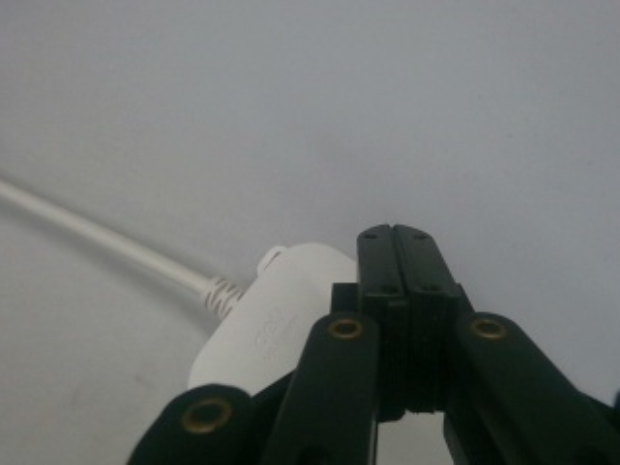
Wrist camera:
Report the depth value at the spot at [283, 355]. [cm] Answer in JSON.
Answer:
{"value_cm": 13.0}
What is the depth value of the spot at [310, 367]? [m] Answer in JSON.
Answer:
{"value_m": 0.062}
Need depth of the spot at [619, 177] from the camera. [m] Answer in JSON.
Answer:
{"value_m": 0.180}
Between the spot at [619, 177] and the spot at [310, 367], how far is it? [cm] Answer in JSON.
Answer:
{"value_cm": 18.9}
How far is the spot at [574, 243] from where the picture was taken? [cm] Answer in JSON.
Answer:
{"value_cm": 16.9}
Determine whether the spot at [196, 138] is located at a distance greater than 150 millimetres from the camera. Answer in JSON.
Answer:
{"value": true}
